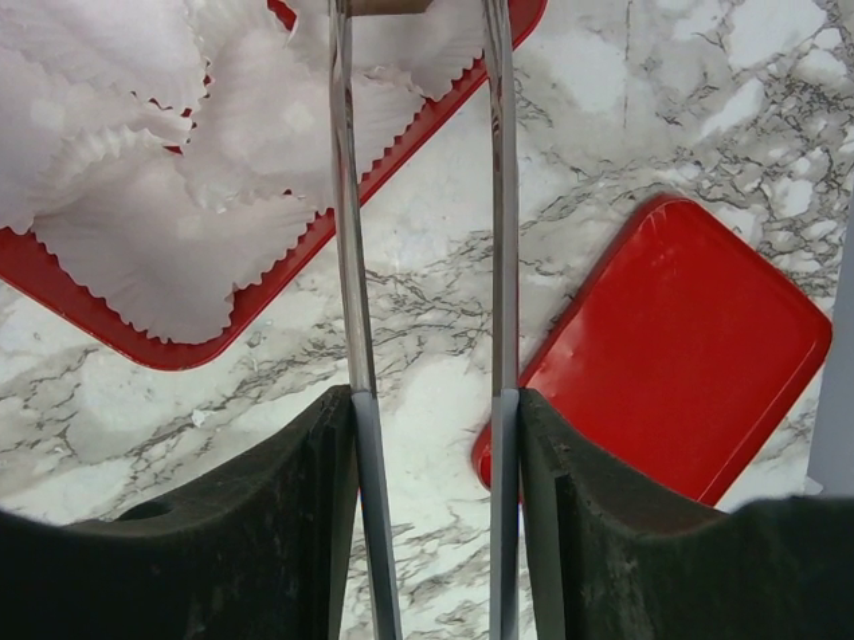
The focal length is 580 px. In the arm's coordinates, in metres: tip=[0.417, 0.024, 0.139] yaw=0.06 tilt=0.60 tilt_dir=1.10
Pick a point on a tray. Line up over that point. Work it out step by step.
Tray: at (10, 255)
Where the gripper would land: (355, 276)
Error right in the picture ≈ -0.109 m
Error up in the picture ≈ 0.031 m
Picture right, in the arm's axes = (cos(yaw), sin(yaw)) = (cos(0.06), sin(0.06)) = (0.998, 0.060)
Picture up, in the arm's axes = (-sin(yaw), cos(yaw)) = (-0.060, 0.998)
Move = error right × picture right + error up × picture up = -0.109 × (0.998, 0.060) + 0.031 × (-0.060, 0.998) = (-0.111, 0.024) m
Target = tip + move = (0.417, 0.024) + (-0.111, 0.024) = (0.306, 0.048) m
Length of the move = √((-0.111)² + 0.024²) = 0.114 m
Lined up before moving (within 0.02 m)? 0.114 ≥ 0.02, so no
